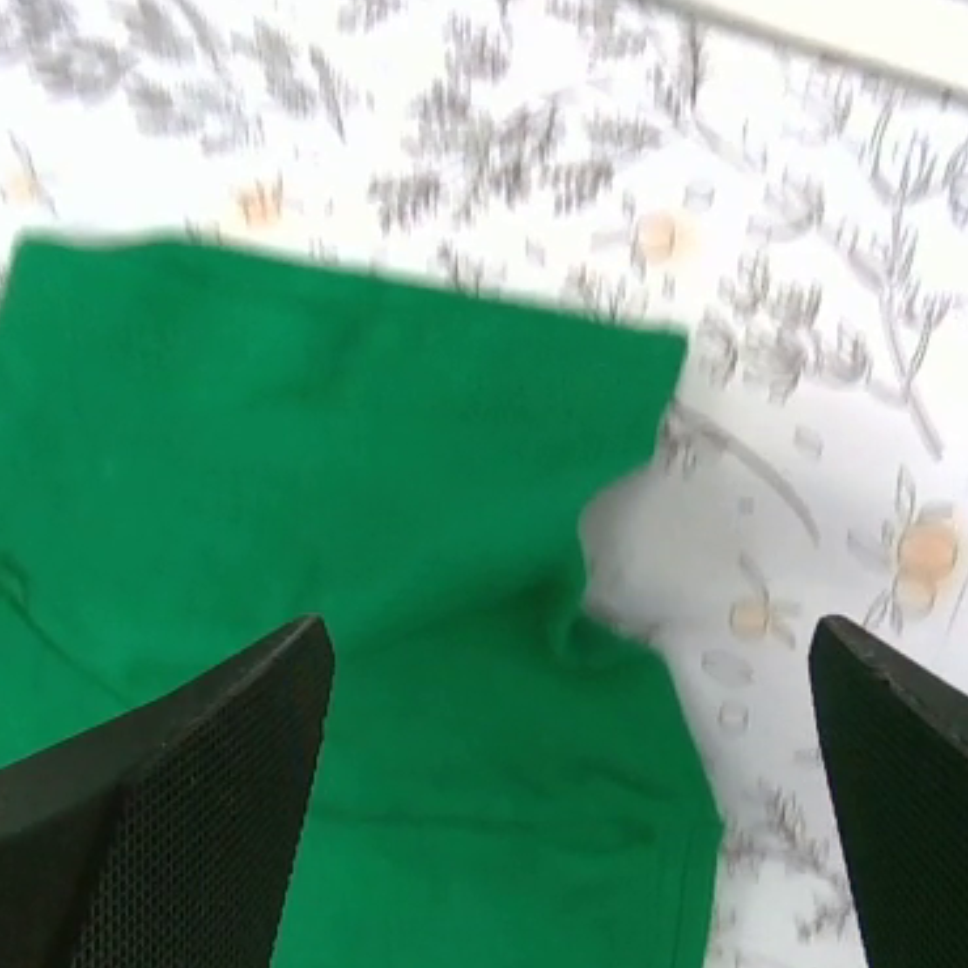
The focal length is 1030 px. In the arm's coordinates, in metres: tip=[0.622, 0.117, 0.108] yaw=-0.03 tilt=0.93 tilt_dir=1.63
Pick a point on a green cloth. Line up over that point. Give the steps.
Green cloth: at (218, 446)
Spot straight below the gripper: (615, 613)
Gap right in the picture ≈ -0.092 m
Gap up in the picture ≈ 0.039 m
Picture right, in the arm's axes = (cos(yaw), sin(yaw)) = (cos(-0.03), sin(-0.03)) = (1.000, -0.030)
Picture up, in the arm's axes = (-sin(yaw), cos(yaw)) = (0.030, 1.000)
Move = gap right × picture right + gap up × picture up = -0.092 × (1.000, -0.030) + 0.039 × (0.030, 1.000) = (-0.091, 0.042) m
New position = tip + move = (0.622, 0.117) + (-0.091, 0.042) = (0.531, 0.159) m
Length of the move = √((-0.091)² + 0.042²) = 0.100 m
Already lined up (within 0.02 m)? 0.100 ≥ 0.02, so no
